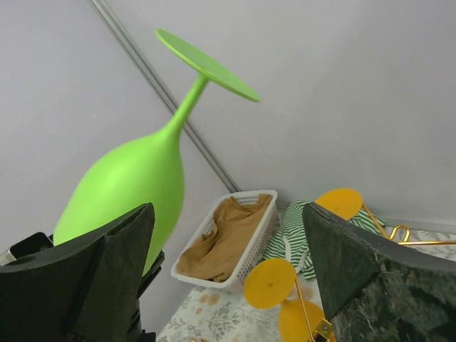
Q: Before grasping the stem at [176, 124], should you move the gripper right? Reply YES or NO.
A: NO.
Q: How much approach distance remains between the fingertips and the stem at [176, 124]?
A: 0.062 meters.
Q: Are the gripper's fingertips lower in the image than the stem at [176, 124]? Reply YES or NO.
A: YES.
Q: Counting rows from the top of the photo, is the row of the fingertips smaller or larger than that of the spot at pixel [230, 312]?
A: Smaller.
